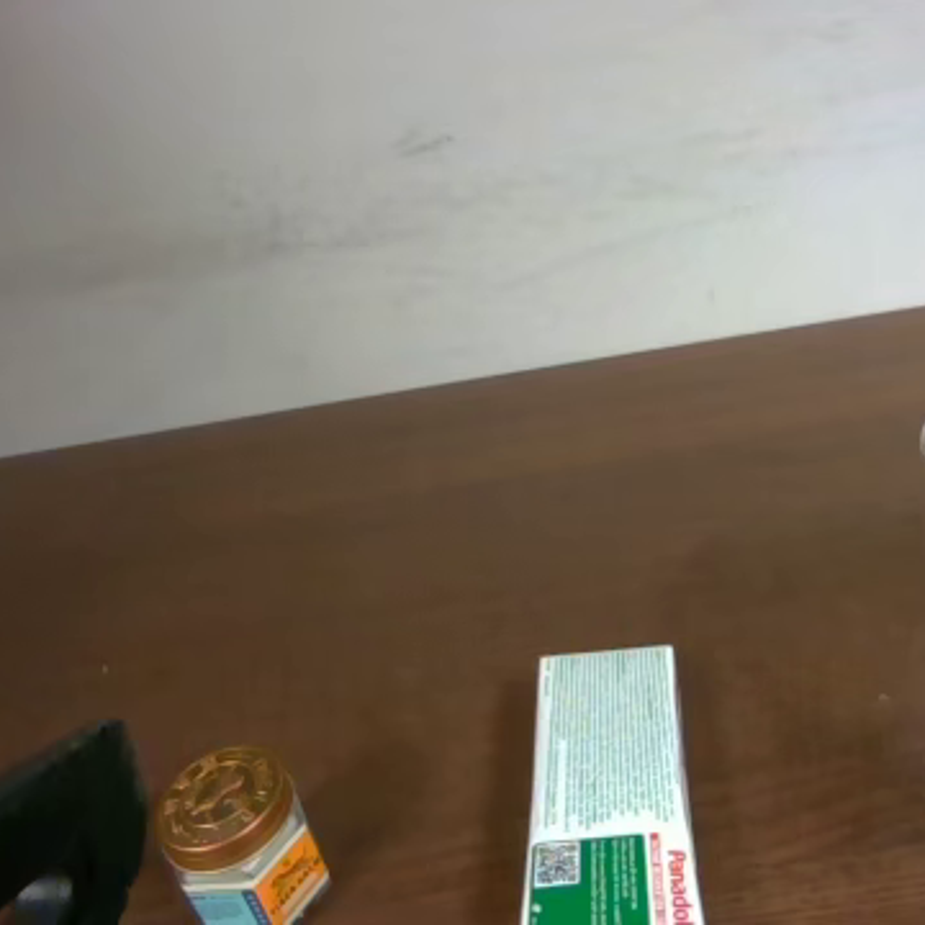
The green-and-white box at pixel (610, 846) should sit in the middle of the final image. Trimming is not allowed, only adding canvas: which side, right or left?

right

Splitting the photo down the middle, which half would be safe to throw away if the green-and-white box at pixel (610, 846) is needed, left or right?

left

